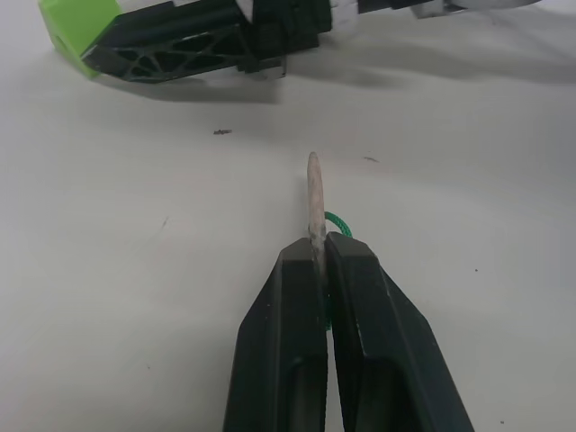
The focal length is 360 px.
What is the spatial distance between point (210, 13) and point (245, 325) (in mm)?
124

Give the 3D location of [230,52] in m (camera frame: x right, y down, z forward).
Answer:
(-0.024, -0.069, 0.151)

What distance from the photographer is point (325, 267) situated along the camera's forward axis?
0.09m

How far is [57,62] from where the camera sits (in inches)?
7.60

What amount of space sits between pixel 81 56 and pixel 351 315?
0.18 m

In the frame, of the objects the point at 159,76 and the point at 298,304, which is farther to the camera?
the point at 159,76

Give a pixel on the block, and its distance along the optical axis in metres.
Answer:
(79, 27), 0.164 metres

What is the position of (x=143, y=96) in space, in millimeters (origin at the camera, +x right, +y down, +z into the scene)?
(-71, -58, 174)

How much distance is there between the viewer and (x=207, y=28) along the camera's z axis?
0.14 meters

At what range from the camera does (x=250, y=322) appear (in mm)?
68

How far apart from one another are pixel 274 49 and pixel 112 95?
8.6 centimetres

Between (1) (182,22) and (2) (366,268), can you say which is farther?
(1) (182,22)

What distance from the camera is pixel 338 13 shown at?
15.3 centimetres

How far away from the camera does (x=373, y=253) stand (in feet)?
0.26

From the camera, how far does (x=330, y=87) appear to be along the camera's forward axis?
178 mm

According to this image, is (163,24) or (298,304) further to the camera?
(163,24)

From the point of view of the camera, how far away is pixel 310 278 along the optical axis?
7.2cm
